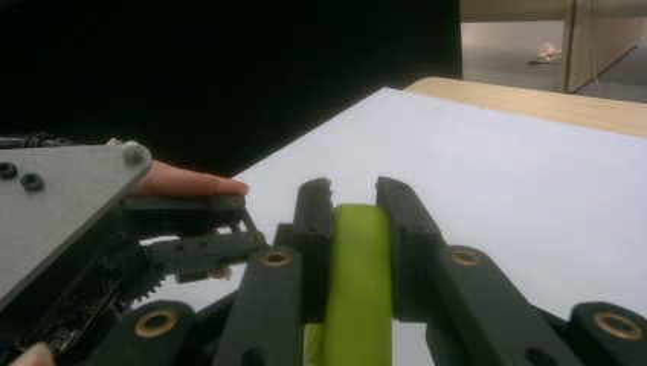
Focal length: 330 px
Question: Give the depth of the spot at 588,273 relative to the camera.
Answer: The camera is 224 mm from the spot at 588,273.

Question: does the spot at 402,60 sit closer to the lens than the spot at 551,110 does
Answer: no

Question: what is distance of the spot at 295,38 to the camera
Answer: It's roughly 997 mm from the lens.

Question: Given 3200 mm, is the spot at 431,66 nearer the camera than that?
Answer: yes

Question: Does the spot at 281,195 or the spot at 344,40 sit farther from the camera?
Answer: Looks like the spot at 344,40.

